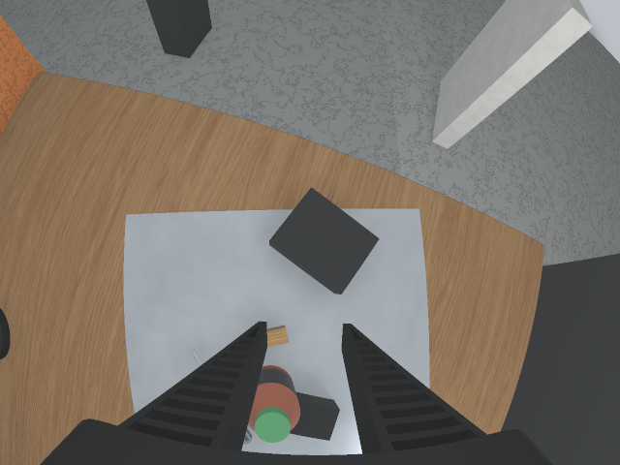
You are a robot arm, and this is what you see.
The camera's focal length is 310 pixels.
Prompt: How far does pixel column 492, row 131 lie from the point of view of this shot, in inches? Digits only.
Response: 62.6

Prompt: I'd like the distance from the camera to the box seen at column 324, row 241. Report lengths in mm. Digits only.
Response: 340

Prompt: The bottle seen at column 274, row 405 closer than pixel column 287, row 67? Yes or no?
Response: Yes

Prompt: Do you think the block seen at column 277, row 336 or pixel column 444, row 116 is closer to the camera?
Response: block seen at column 277, row 336

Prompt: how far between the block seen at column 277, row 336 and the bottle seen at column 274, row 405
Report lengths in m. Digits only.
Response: 0.095

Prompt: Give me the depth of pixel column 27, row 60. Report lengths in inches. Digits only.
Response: 12.8

